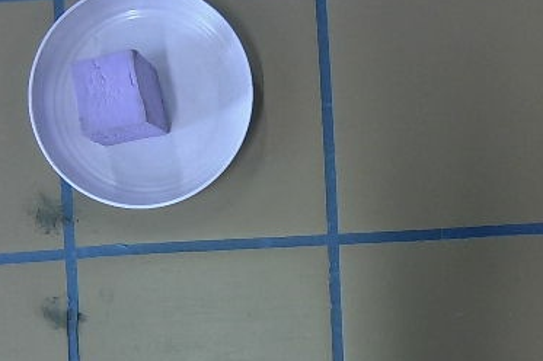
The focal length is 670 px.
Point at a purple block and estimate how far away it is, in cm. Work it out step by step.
Pixel: (118, 93)
Endpoints: (111, 54), (128, 140)
Apparent size = √((128 - 111)² + (140 - 54)²) = 88 px
Real size ≈ 7.2 cm
Distance = focal length · real size / apparent size = 670 · 7.2 / 88 = 54.8 cm
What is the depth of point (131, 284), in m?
0.615
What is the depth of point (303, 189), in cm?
61.0
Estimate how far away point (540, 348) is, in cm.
60.1
